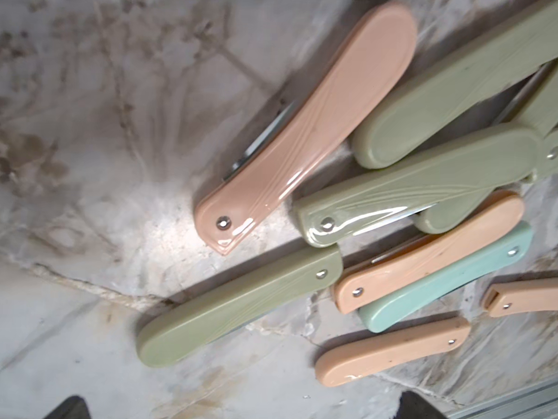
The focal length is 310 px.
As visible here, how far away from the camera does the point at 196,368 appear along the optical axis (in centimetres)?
15.1

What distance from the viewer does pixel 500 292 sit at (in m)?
0.197

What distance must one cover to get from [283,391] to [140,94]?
0.167 metres

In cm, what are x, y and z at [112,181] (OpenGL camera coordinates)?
(-5.8, 0.9, -10.2)

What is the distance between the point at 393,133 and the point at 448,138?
0.035m

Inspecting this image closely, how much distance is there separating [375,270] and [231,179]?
8.2cm

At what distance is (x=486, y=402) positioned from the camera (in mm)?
276

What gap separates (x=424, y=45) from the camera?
0.124 meters

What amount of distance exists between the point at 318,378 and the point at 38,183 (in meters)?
0.161

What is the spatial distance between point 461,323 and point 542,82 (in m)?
0.125

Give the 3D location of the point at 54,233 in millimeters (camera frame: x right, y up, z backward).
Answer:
(-81, -8, -102)

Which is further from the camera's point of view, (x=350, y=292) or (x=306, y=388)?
(x=306, y=388)

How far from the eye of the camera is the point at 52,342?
11.8 cm

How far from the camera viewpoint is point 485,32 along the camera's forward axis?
13.0 cm

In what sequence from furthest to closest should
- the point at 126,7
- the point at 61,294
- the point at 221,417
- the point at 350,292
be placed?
the point at 221,417, the point at 350,292, the point at 61,294, the point at 126,7

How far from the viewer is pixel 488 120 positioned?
0.480 feet

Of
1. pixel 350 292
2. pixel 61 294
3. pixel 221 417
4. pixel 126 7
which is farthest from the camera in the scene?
pixel 221 417

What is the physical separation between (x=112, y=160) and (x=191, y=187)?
28 millimetres

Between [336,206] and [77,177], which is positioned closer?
[77,177]

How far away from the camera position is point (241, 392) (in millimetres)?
170

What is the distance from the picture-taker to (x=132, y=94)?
9.5 cm

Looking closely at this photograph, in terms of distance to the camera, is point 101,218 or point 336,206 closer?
point 101,218

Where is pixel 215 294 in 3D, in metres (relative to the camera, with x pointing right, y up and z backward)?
(-0.028, -0.035, -0.130)
